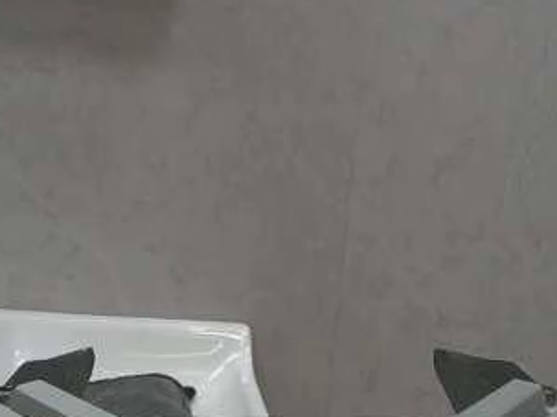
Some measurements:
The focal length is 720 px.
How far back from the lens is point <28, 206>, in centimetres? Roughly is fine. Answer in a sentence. Point <28, 206> lies at roughly 66 centimetres from the camera.
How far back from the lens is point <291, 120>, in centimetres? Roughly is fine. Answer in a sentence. Point <291, 120> lies at roughly 70 centimetres from the camera.
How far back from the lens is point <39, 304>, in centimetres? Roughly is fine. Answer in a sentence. Point <39, 304> lies at roughly 68 centimetres from the camera.
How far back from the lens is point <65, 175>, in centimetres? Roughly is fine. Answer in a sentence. Point <65, 175> lies at roughly 67 centimetres from the camera.
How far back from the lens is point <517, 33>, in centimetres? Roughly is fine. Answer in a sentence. Point <517, 33> lies at roughly 72 centimetres from the camera.
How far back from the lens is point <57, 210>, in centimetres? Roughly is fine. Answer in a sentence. Point <57, 210> lies at roughly 67 centimetres from the camera.
